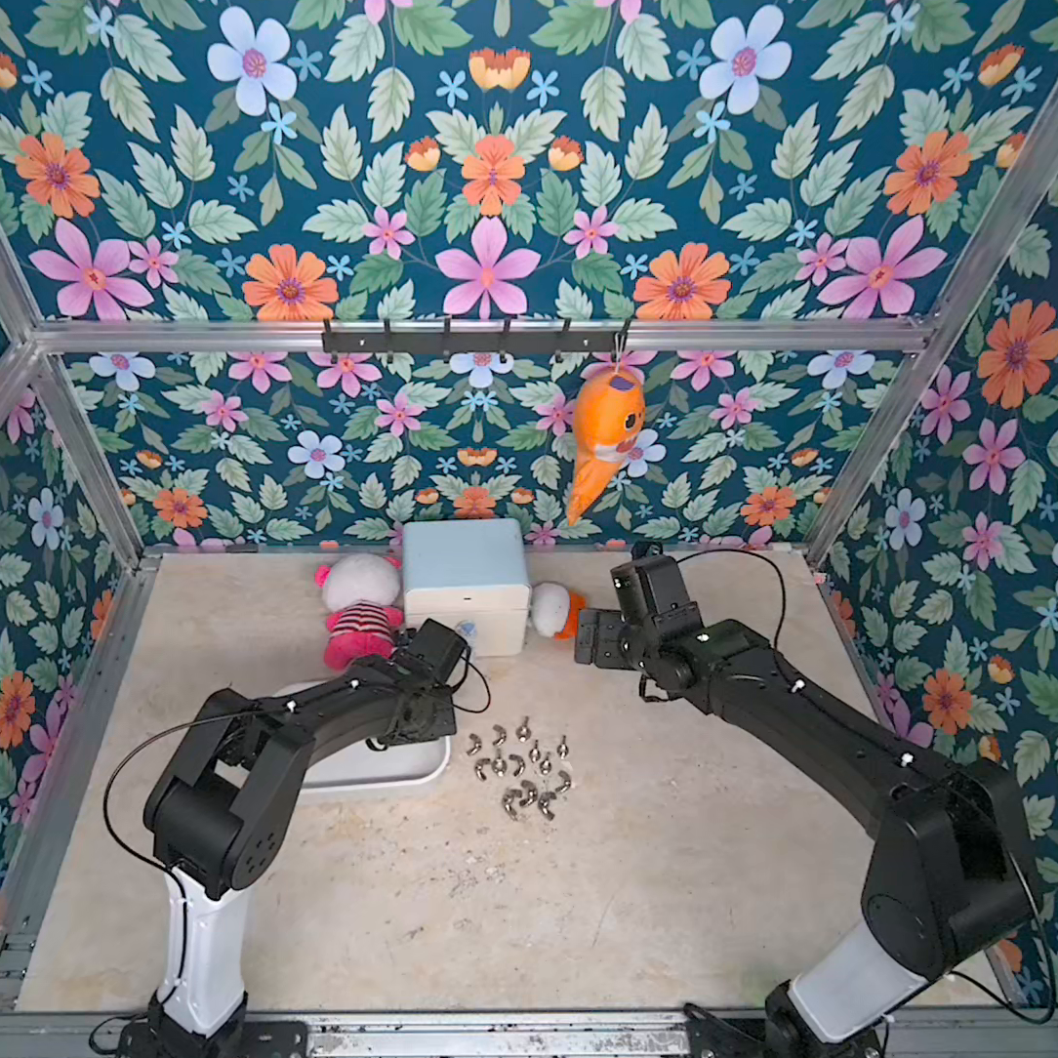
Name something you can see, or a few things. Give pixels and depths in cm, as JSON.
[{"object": "black hook rail", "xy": [565, 343], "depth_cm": 93.4}, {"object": "orange hanging fish plush", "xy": [611, 397], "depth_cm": 93.5}]
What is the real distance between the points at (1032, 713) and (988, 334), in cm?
46.7
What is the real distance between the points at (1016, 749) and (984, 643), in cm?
13.3
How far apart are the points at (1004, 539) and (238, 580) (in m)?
1.069
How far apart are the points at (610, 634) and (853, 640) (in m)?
0.593
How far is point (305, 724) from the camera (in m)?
0.555
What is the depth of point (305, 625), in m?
1.128
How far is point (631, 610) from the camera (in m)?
0.711
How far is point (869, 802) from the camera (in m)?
0.492
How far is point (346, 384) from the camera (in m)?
1.026
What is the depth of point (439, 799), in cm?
94.6
